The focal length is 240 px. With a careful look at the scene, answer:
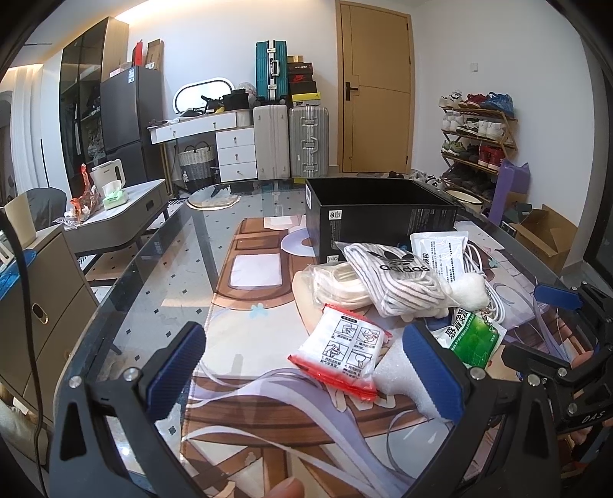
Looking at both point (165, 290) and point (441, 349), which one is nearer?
point (441, 349)

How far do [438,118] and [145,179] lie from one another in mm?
2969

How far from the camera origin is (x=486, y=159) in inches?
46.33

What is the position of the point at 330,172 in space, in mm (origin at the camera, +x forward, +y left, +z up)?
(2483, -279, 913)

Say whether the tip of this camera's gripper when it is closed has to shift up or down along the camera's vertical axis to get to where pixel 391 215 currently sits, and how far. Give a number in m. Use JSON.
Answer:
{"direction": "up", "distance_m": 0.078}

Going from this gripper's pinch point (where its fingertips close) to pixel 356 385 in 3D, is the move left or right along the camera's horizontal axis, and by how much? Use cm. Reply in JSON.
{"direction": "right", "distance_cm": 3.3}

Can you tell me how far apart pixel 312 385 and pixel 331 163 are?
2600 millimetres

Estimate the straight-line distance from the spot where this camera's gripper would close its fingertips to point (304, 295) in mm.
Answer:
95

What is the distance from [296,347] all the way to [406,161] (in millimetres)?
2911

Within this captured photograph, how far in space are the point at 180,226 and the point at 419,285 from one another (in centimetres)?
39.4

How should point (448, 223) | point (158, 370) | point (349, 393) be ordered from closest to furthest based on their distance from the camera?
1. point (158, 370)
2. point (349, 393)
3. point (448, 223)

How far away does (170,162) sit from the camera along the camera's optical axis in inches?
80.90

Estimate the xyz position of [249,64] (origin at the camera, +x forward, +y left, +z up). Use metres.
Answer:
(1.730, 0.558, 1.897)

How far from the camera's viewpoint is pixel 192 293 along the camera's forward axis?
0.230 m

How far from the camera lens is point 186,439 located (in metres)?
0.100

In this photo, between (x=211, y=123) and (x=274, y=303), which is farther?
(x=211, y=123)

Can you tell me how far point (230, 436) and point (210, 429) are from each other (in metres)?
0.014

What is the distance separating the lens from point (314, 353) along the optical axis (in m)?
0.143

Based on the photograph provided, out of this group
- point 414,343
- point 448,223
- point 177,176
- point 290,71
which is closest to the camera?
point 414,343

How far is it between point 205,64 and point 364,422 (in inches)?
109.13

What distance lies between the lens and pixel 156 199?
3.537 ft

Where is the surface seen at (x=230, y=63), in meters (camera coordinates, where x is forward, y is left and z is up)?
(1.696, 0.751, 1.919)

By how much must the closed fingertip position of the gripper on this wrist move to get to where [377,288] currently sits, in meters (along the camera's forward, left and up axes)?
(0.033, -0.052, 0.010)

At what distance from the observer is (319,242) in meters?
0.248

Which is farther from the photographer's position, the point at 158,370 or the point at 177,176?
the point at 177,176

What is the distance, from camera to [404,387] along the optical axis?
4.93 inches

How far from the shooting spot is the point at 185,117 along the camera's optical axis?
1625mm
